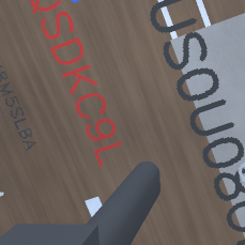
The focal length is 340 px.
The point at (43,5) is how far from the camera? 0.219 meters.
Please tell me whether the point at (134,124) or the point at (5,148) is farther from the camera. The point at (5,148).
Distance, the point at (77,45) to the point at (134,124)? 0.056 meters.
